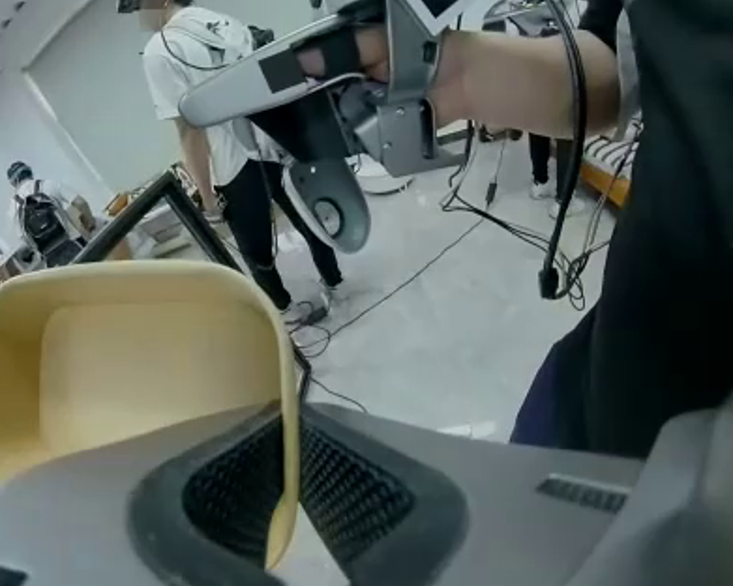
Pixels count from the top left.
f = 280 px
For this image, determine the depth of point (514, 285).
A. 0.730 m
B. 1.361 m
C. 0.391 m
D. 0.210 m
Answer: B.
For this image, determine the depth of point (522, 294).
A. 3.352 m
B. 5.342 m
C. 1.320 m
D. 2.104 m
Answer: C.
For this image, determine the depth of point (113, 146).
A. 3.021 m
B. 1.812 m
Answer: B.
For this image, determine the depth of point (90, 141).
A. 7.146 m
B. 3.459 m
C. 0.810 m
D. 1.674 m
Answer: D.
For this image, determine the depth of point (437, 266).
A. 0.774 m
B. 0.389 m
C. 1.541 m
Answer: C.
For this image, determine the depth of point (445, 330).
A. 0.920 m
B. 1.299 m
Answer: B.
